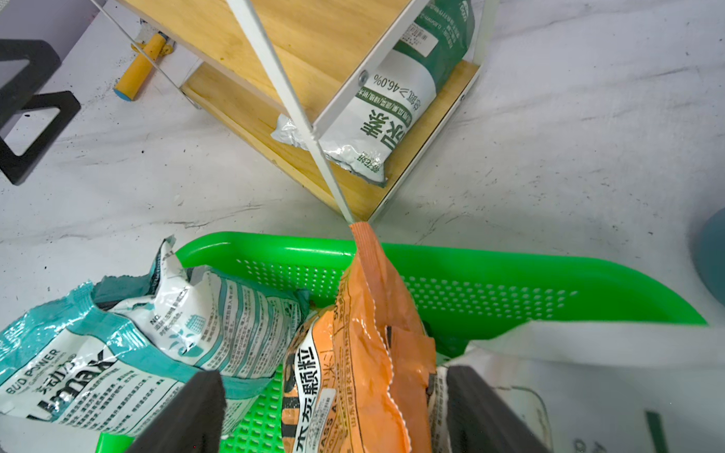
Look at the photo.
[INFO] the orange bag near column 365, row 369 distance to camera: 18.0cm
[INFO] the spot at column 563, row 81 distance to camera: 37.6cm
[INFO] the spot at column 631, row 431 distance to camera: 9.1cm
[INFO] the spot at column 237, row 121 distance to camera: 36.4cm
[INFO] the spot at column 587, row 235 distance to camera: 33.4cm
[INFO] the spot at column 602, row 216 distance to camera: 33.7cm
